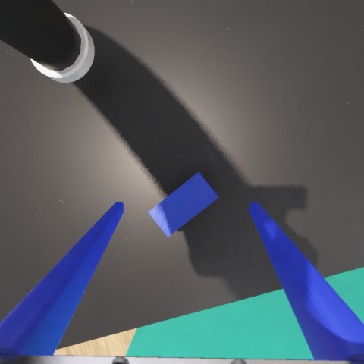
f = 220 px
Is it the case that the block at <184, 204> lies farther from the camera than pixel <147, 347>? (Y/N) N
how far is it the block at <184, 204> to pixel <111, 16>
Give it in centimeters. My estimate is 29.2 centimeters.
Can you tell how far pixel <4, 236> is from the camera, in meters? Roughly 0.354 meters.
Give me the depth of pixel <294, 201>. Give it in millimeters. Close to 306 millimeters.
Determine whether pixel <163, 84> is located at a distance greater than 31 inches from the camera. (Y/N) N
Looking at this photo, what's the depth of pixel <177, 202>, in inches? Close to 10.8 inches.
